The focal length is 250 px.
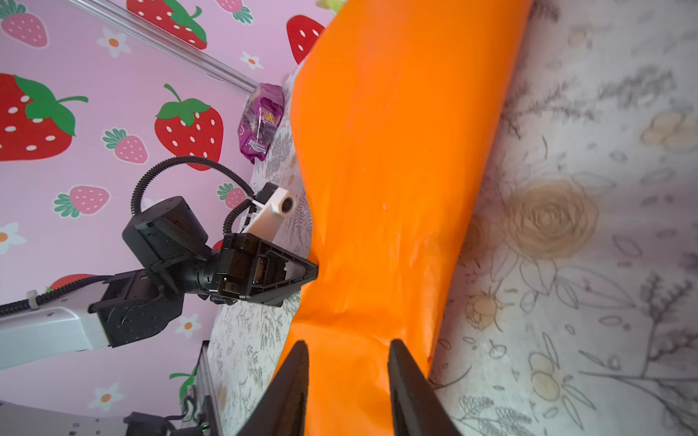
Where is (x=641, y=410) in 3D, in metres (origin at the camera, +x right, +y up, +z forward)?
(0.104, -0.064, 0.092)

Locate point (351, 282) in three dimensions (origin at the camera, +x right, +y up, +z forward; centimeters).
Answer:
(0.2, -5.0, 21.2)

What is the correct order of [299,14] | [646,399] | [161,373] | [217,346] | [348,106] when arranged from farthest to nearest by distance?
[161,373]
[217,346]
[299,14]
[348,106]
[646,399]

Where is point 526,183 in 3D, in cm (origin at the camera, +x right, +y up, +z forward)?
(9.7, 1.8, 13.8)

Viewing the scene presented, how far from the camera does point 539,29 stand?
15.0 centimetres

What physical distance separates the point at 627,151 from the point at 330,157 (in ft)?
0.650

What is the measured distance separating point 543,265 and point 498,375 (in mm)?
57

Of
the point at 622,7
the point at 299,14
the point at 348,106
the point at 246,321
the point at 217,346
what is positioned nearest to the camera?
the point at 622,7

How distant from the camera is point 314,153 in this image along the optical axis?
0.870ft

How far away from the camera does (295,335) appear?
264 millimetres

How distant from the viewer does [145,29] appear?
62.4 cm

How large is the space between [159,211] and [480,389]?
339 millimetres

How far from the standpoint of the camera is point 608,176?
0.367 feet

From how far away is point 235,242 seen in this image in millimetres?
284

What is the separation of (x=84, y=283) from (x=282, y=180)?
0.301 m

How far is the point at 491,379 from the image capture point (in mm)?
133

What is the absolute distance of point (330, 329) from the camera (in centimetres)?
21.6

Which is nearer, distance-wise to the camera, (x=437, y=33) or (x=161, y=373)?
(x=437, y=33)

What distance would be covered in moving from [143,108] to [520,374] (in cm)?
87.7

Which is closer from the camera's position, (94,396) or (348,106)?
(348,106)

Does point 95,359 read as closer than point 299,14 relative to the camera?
No

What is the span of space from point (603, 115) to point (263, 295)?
0.985 ft

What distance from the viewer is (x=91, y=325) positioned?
282mm
